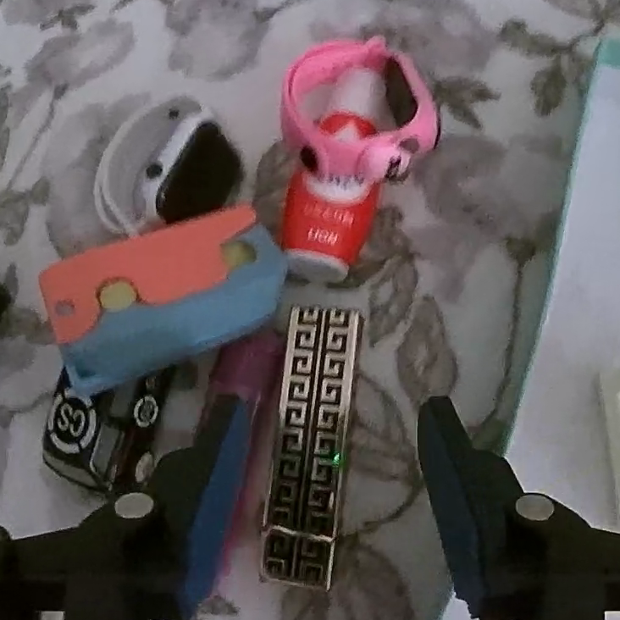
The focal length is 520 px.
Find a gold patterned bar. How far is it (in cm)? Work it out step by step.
Location: (301, 520)
Endpoints: (275, 441), (344, 450)
Apparent size = sqrt((344 - 275)^2 + (450 - 441)^2) = 70 px
True size ≈ 1.9 cm
Distance = focal length * true size / apparent size = 520 * 1.9 / 70 = 14.1 cm
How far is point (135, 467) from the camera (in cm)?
14.7
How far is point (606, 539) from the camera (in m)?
0.070
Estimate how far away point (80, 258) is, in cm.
13.6
